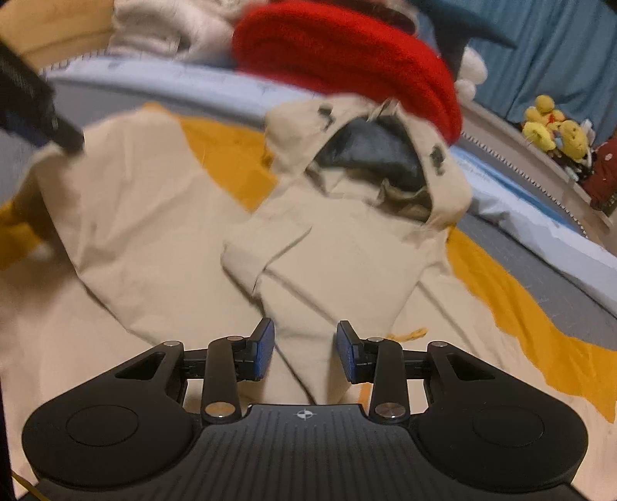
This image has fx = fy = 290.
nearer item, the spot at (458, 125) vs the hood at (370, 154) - The hood at (370, 154).
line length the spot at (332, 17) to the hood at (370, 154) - 38.8 centimetres.
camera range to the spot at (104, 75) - 46.5 centimetres.
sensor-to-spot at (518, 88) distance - 113.7 centimetres.
